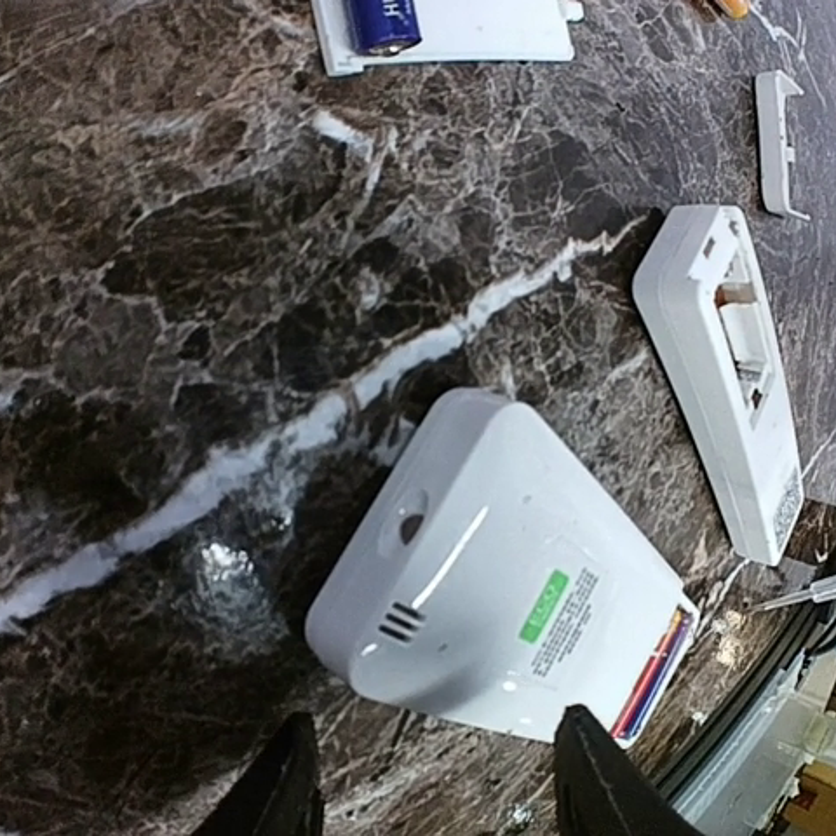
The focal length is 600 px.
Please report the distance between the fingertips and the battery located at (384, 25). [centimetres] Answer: ~11.4 cm
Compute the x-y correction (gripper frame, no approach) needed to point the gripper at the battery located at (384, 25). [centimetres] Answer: left by 0.9 cm / up by 11.0 cm
